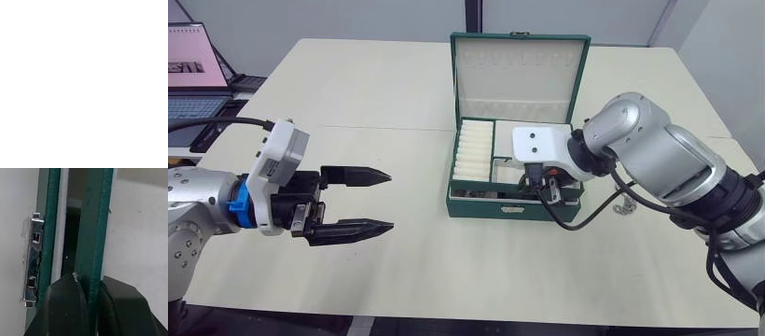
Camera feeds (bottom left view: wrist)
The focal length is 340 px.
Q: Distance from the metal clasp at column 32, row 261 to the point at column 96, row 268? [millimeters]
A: That's roughly 26mm.
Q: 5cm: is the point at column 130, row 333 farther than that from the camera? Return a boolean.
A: true
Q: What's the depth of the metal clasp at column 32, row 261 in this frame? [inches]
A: 4.3in.
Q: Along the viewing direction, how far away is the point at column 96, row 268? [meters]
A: About 0.090m from the camera.
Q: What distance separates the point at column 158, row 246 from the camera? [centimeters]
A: 12.1cm or so.
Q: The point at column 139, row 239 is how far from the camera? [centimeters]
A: Approximately 11.9cm.
